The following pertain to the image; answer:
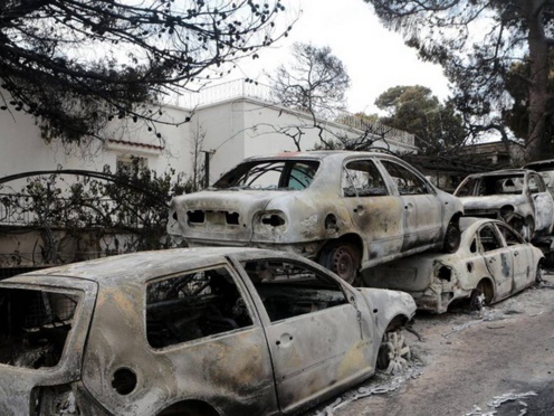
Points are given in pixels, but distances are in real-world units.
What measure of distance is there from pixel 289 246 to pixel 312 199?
0.56m

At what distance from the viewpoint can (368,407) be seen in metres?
4.09

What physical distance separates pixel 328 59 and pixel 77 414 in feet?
91.8

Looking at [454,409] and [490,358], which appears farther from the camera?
[490,358]

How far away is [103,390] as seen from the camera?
2.64 meters

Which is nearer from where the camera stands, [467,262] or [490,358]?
[490,358]

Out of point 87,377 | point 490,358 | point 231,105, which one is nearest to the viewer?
point 87,377

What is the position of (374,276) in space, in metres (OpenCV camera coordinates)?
(1.39, 0.97, 7.10)

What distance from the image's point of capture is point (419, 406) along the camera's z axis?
4071mm

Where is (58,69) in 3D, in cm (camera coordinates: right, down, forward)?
(-310, -196, 733)

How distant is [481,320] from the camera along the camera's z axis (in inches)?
268

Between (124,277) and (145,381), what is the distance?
0.62 metres

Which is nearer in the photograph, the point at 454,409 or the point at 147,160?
the point at 454,409

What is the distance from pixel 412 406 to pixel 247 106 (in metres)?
12.5

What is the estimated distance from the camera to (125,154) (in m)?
12.7

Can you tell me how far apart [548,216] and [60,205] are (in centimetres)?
951

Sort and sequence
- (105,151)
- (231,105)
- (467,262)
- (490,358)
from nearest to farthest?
(490,358), (467,262), (105,151), (231,105)

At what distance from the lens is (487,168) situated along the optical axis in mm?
16747

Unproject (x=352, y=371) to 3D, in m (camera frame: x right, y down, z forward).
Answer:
(0.63, 1.37, 4.18)

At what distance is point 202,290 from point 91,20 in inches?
161

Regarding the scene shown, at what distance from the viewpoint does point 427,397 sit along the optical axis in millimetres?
4257

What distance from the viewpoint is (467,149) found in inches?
818

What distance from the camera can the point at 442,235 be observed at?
22.8 feet
